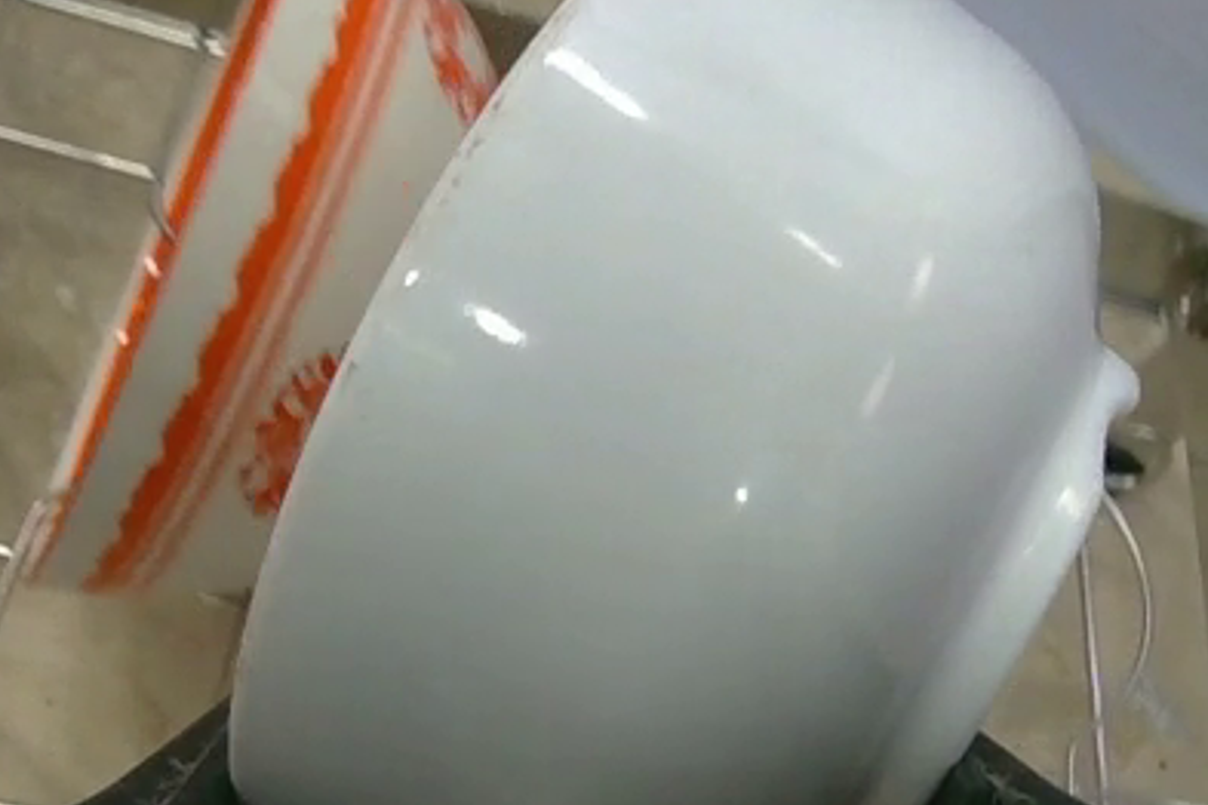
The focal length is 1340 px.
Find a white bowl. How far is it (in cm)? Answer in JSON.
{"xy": [696, 493], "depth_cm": 9.5}
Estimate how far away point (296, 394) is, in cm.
16.4
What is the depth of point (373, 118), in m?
0.16
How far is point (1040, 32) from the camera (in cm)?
41.4
